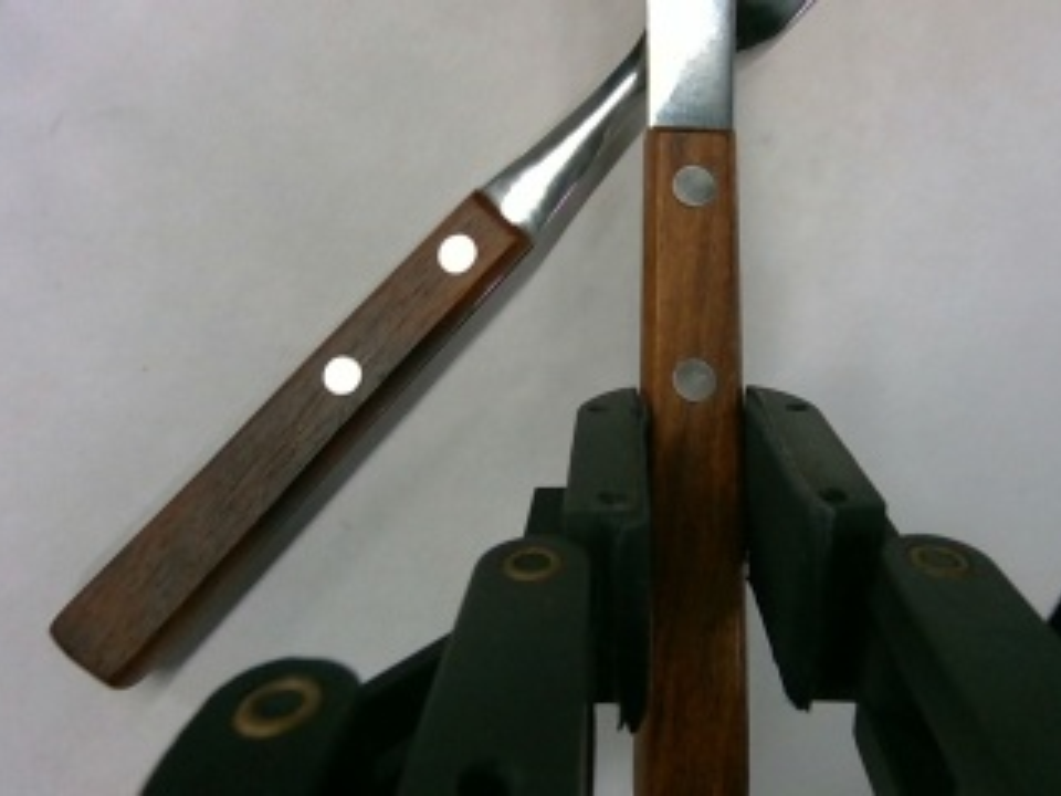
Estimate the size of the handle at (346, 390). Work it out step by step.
Actual span ≈ 9.7 cm
Endpoints: (81, 663), (509, 224)
Apparent span = √((509 − 81)² + (663 − 224)²) = 613 px
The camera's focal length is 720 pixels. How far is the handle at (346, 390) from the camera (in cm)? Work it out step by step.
Distance from the camera = focal length × actual span ÷ apparent span = 720 × 9.7 ÷ 613 = 11.4 cm
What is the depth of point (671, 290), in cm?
8.9
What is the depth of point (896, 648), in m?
0.061
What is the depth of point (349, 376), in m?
0.116
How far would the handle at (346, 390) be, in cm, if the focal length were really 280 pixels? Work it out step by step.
Distance from the camera = focal length × actual span ÷ apparent span = 280 × 9.7 ÷ 613 = 4.4 cm
